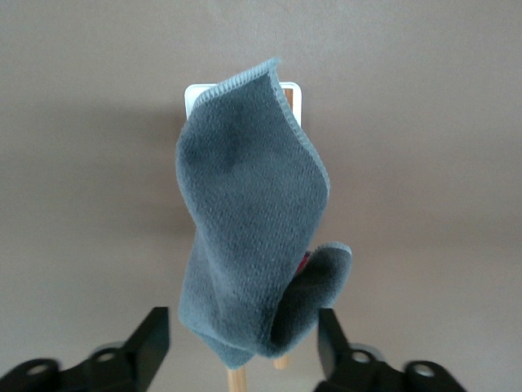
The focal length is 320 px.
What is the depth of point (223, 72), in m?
0.280
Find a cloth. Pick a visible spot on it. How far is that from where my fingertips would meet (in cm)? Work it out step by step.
Where the fingertips would meet: at (243, 319), depth ≈ 16.4 cm
Cloth: at (245, 212), depth ≈ 16.1 cm
Forward = object depth − fingertip depth = 16.1 − 16.4 = -0.3 cm
Right of the fingertips ≈ 0.1 cm
Down from the fingertips ≈ -5.6 cm
Straight-line distance = √(forward² + right² + down²) = √((-0.3)² + 0.1² + (-5.6)²) = 5.6 cm
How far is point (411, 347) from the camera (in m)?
0.433
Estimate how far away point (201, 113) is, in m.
0.165
